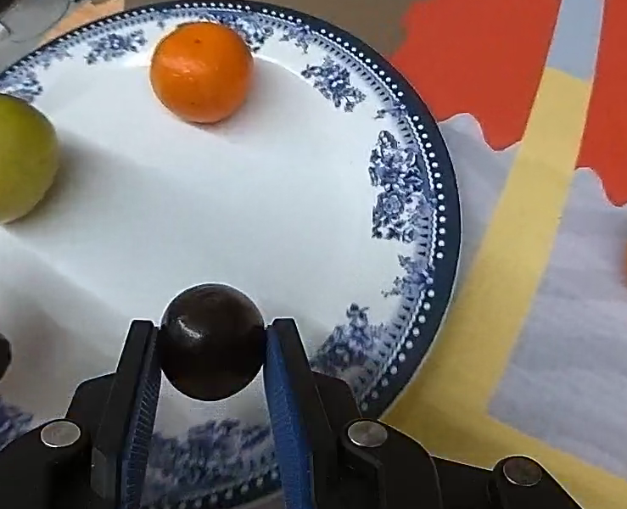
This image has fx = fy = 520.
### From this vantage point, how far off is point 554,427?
Around 0.147m

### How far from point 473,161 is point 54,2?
Around 1.697m

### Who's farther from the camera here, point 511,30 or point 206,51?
Point 511,30

